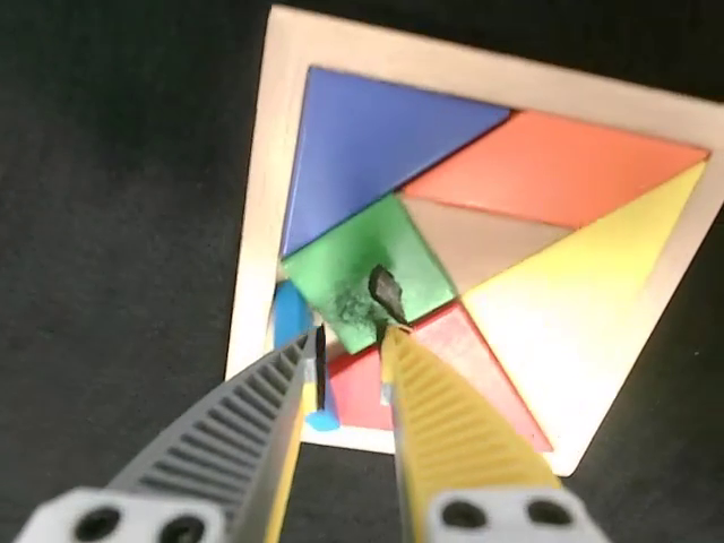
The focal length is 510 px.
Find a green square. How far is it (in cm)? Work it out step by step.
Pixel: (345, 266)
Edge pixels: (315, 311), (426, 243)
Apparent size = √((426 − 315)² + (311 − 243)²) = 130 px
Physical size ≈ 3.5 cm
Depth = focal length × physical size ÷ apparent size = 510 × 3.5 ÷ 130 = 13.7 cm
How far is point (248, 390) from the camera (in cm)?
10.0
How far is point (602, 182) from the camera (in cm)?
12.6
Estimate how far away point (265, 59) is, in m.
0.110
